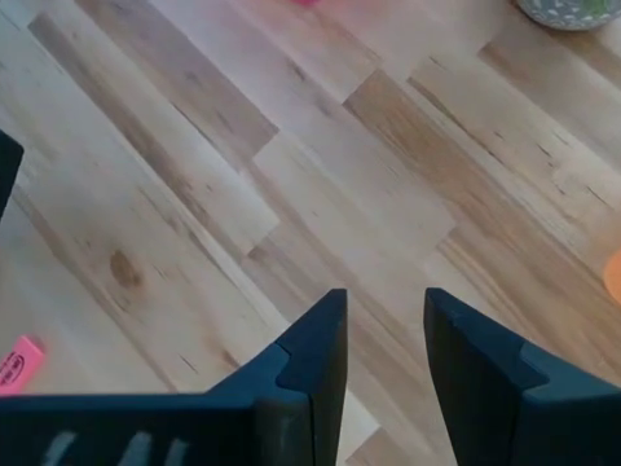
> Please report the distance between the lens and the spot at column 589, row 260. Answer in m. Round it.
0.25 m.
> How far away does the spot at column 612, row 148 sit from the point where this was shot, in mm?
254 mm.
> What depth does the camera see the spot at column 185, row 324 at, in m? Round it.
0.30 m.
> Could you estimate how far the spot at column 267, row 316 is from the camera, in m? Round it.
0.29 m.
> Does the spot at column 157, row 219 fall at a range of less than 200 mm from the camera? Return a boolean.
False
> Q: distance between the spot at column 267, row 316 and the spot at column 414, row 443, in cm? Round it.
12 cm.
